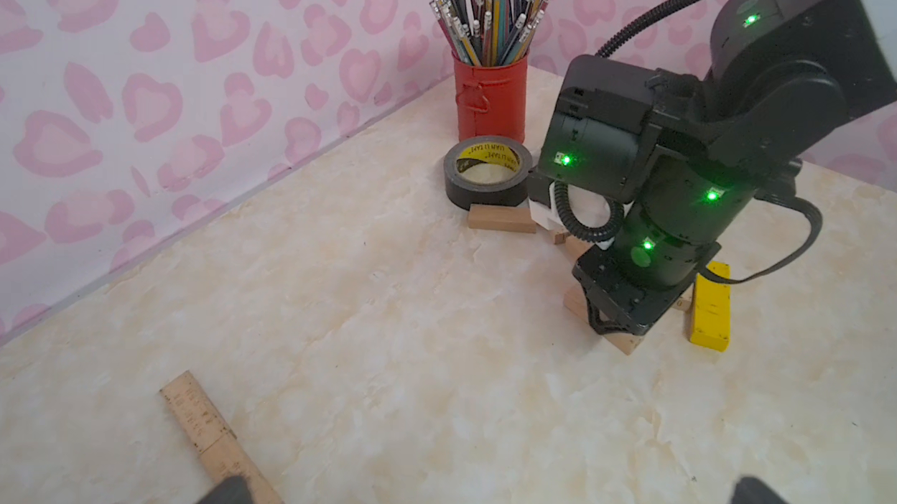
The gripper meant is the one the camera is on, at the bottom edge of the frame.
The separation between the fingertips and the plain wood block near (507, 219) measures 430mm.
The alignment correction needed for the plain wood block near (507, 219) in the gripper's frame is 18mm right and 141mm down.
